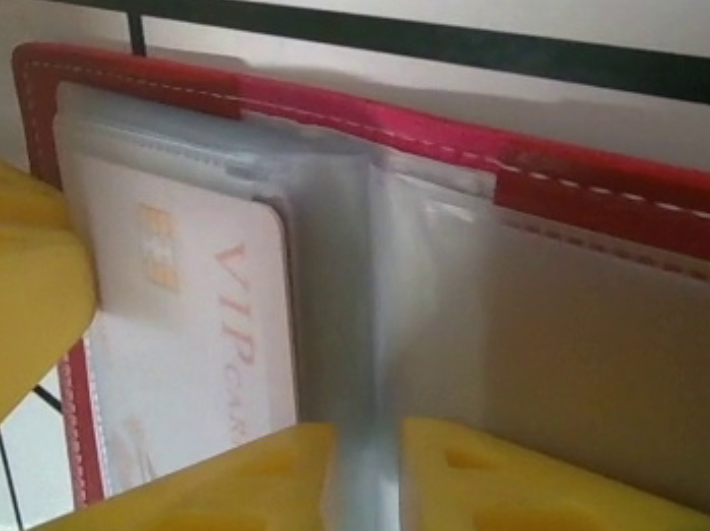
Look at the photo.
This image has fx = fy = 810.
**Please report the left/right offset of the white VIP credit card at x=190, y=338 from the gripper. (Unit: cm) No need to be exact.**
Left 2 cm

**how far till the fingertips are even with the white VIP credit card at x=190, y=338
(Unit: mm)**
Around 18 mm

